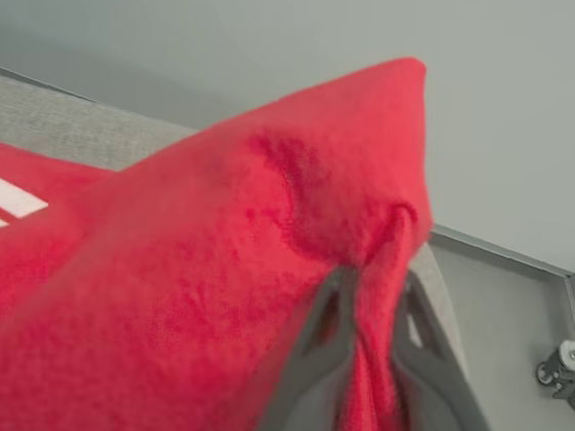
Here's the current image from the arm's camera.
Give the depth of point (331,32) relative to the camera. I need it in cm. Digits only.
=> 48.1
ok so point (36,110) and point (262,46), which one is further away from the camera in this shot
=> point (262,46)
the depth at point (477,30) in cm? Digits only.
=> 45.9
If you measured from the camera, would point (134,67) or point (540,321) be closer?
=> point (134,67)
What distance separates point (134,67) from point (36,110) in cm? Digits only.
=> 30.0
